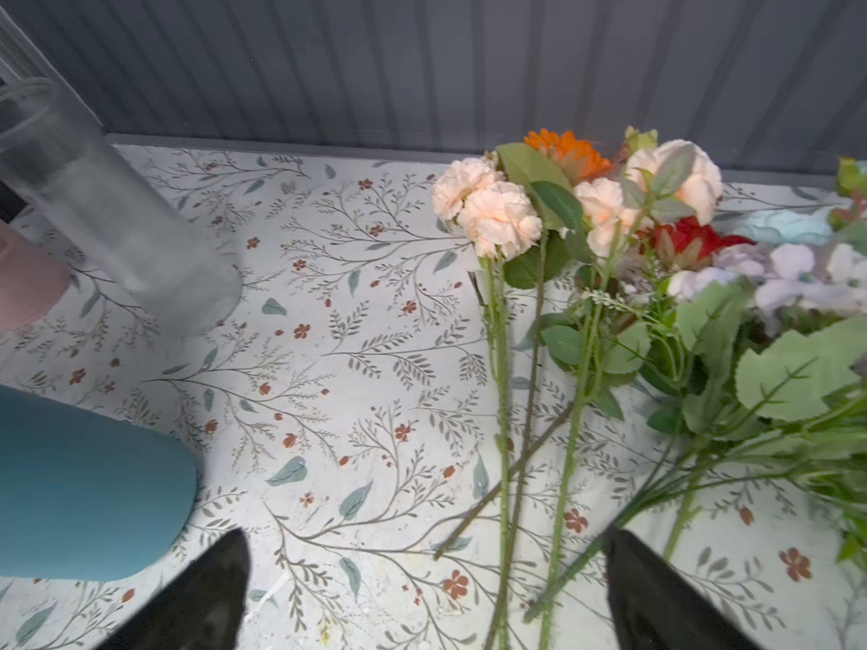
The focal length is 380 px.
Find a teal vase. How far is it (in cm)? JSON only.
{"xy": [49, 491], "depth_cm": 20.8}
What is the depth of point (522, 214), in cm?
33.7
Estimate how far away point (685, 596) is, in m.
0.069
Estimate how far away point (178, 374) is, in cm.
37.0
